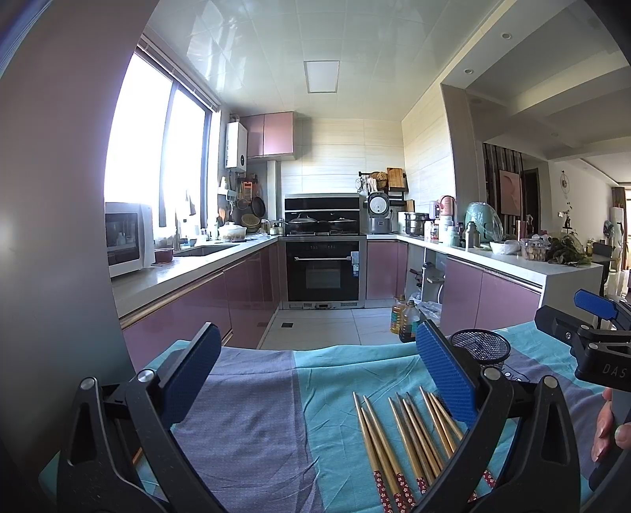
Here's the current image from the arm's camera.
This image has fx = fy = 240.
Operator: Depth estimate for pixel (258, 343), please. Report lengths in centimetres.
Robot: Roughly 170.5 cm from the viewpoint.
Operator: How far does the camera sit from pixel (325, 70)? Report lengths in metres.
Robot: It's about 1.700 m away.
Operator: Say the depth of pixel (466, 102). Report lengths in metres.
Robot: Somewhere near 1.598 m.
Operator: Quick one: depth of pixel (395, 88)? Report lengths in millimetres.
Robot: About 1942 mm.
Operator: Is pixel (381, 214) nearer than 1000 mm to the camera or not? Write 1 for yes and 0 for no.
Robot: 0
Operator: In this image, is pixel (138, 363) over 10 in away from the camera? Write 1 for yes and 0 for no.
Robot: 1
